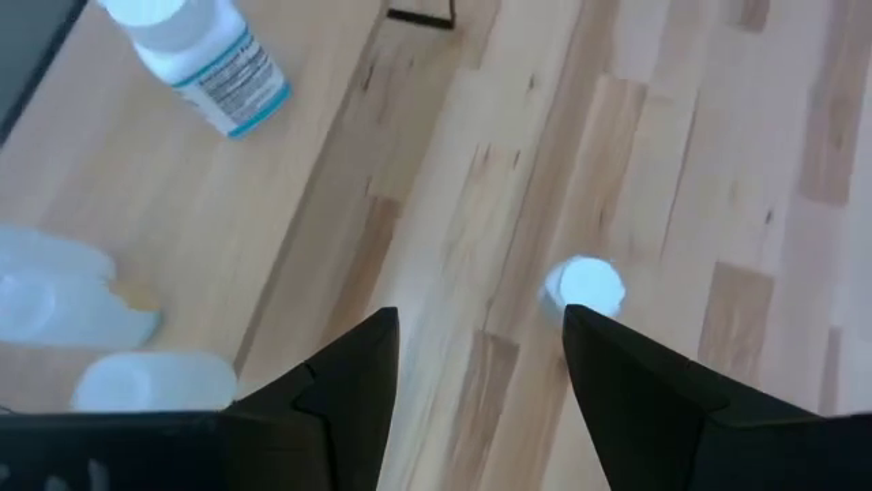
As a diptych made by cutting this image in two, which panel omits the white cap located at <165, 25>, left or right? right
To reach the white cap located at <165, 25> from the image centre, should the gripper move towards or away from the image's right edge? away from
